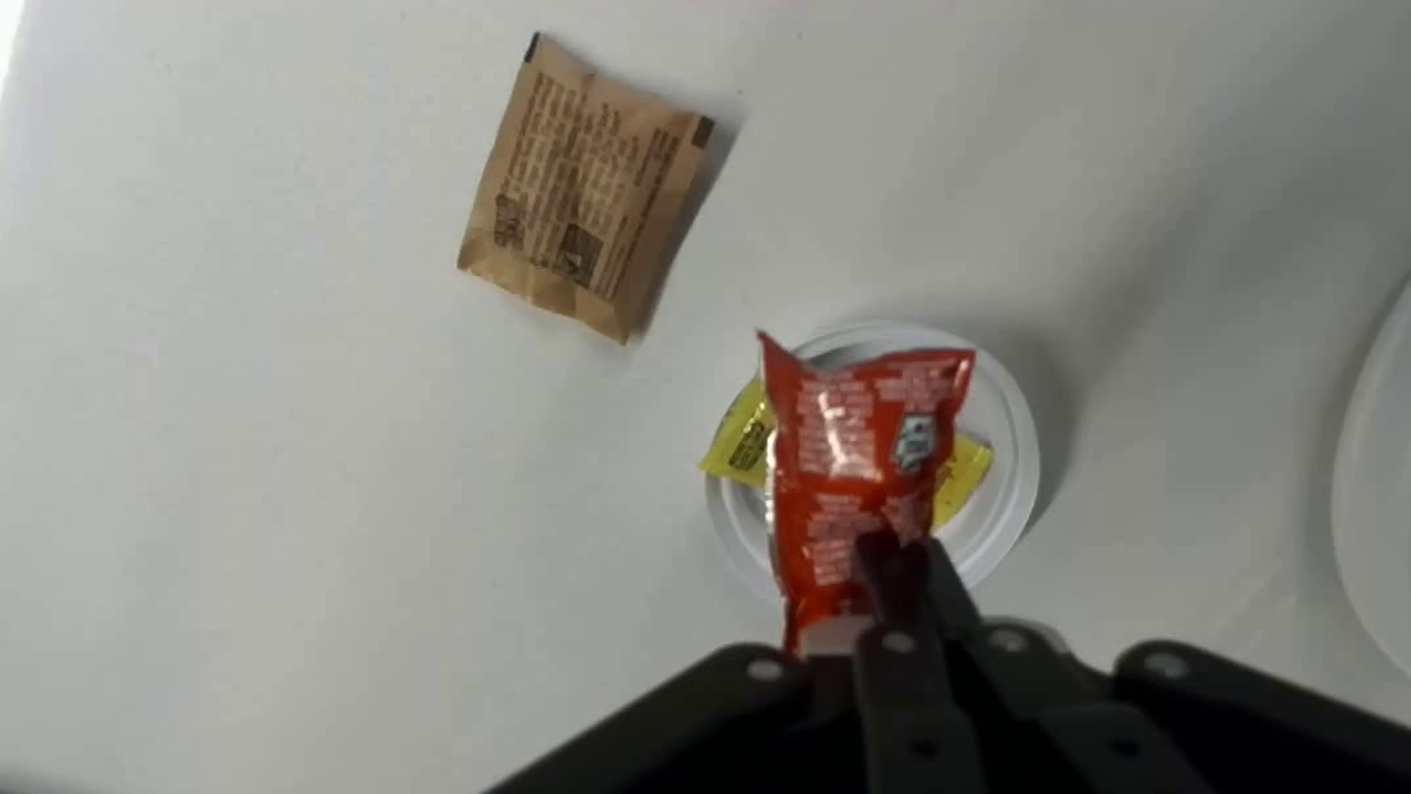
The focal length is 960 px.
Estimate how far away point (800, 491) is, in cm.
15.6
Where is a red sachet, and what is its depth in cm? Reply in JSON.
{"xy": [861, 441], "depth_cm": 15.0}
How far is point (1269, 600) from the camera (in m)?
0.32
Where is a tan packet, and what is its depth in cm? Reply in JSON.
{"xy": [593, 162], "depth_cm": 23.8}
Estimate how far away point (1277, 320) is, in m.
0.27
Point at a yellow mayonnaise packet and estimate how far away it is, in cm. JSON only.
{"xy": [733, 461], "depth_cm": 26.4}
